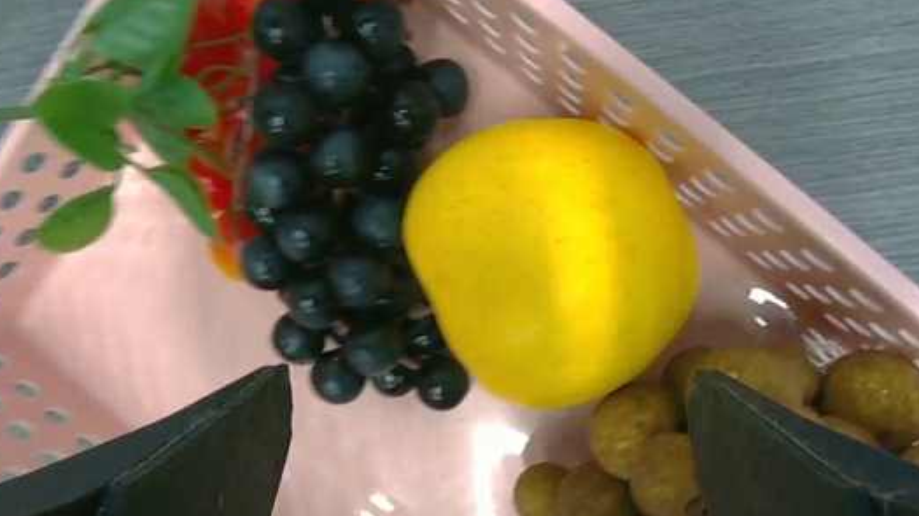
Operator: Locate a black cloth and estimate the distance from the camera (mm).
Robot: I can't see the black cloth here.
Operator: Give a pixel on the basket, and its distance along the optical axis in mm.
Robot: 524,30, 172 millimetres
